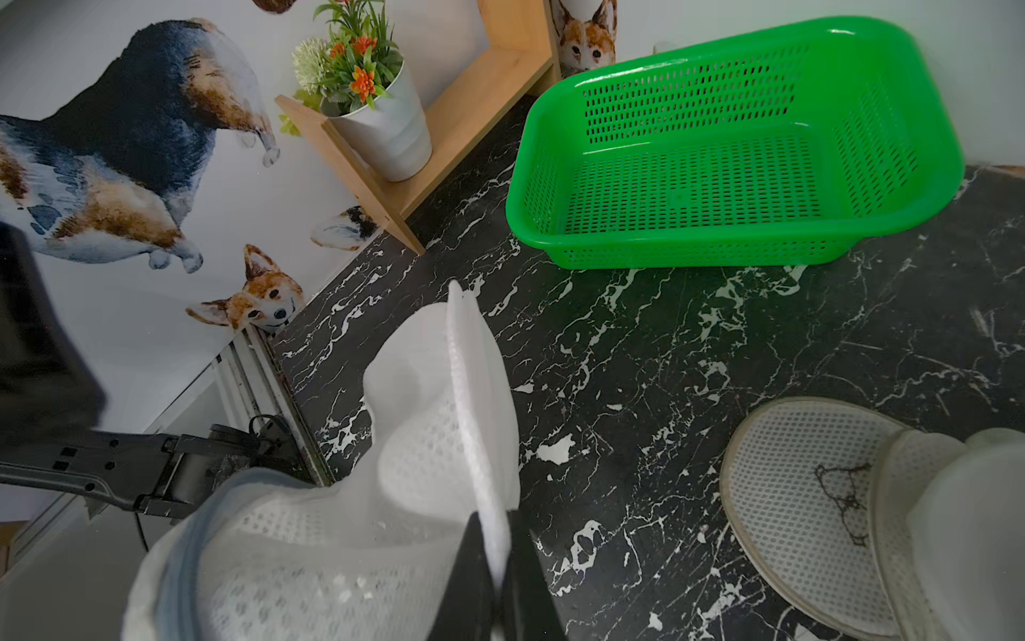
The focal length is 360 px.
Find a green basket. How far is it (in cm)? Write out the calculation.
Location: (759, 148)
Edge pixels: (704, 44), (751, 264)
Apparent span = √((751 - 704)² + (264 - 44)²) = 225 px
True span ≈ 26.1 cm
Distance from the camera = focal length × true span / apparent span = 360 × 26.1 / 225 = 41.8 cm
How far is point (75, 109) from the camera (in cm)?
39.8
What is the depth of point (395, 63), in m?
0.456
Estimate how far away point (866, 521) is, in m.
0.276
